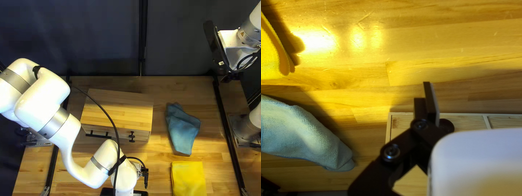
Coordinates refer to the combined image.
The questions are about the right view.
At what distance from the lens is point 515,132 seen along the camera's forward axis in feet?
0.239

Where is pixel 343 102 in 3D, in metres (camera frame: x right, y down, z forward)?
(-0.077, 0.007, 0.318)

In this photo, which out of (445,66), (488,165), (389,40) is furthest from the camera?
(445,66)

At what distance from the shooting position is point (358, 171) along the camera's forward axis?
53.7 cm

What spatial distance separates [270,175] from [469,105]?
572 mm

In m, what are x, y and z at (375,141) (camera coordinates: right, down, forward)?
(-0.033, 0.093, 0.411)

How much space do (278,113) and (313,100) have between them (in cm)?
6.1

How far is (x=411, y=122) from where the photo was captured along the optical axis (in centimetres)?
10.4

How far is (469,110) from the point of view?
320 mm

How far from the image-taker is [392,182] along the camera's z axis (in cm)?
9.5

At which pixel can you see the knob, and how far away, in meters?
(447, 125), 0.275 meters

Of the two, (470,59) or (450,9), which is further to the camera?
(470,59)

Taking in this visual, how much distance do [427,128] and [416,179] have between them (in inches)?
7.01

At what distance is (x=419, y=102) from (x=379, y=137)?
0.926 ft

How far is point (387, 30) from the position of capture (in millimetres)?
219

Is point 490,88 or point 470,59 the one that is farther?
point 490,88

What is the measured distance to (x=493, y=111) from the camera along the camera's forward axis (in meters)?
0.316

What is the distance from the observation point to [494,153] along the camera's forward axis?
65 mm
